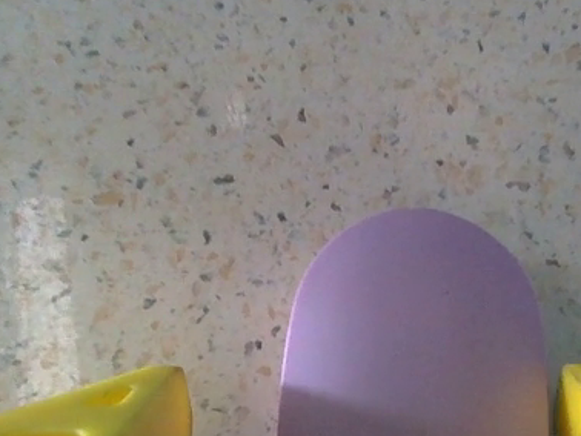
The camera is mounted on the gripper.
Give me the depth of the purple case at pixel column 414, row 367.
8.9 cm.
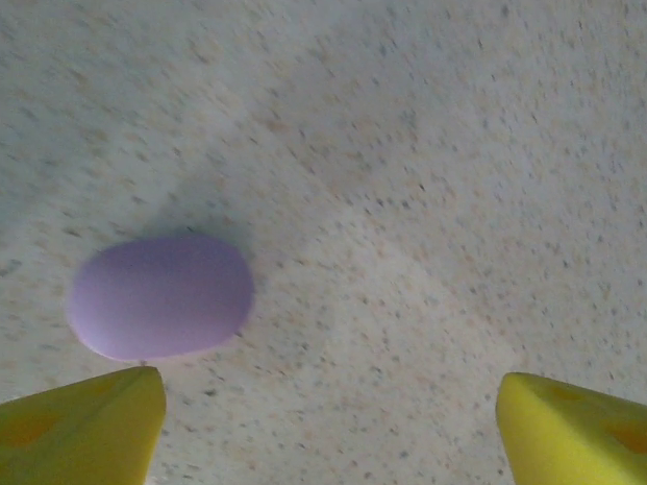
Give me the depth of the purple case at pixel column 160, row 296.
13.5 cm.
